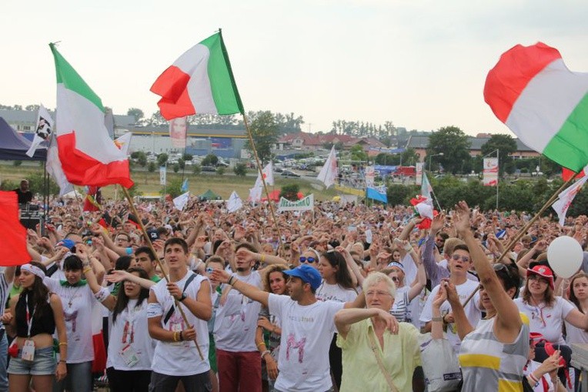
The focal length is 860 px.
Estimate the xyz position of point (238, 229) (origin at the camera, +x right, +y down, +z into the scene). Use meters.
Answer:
(-0.74, 0.46, 11.65)

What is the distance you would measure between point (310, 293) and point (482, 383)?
67.9 inches

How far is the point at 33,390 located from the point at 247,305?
222cm

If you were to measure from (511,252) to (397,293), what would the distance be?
3339 mm

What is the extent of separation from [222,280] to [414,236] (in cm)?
915

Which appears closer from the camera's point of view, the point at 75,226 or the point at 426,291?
the point at 426,291

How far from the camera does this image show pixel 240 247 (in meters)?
8.08

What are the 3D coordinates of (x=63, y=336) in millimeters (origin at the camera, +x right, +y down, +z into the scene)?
(-2034, 1236, 7617)

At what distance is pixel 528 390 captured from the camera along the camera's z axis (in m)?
5.05

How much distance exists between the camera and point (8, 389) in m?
7.66

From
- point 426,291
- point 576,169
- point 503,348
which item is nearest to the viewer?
point 503,348

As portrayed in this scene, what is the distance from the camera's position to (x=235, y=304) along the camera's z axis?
783 cm

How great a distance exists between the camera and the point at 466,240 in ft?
15.1

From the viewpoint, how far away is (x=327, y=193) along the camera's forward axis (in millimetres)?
74938

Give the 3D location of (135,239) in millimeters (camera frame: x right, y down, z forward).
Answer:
(-2338, 637, 12758)

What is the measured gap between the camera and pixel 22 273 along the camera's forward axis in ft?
25.1

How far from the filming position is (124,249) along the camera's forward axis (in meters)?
10.5

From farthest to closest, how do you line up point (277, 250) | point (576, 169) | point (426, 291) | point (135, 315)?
point (277, 250) → point (426, 291) → point (135, 315) → point (576, 169)

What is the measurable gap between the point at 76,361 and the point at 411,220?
4018mm

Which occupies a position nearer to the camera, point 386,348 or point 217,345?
point 386,348

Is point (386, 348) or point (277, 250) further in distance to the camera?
point (277, 250)

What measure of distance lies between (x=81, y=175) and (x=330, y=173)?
22470 mm

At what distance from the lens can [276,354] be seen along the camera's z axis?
296 inches
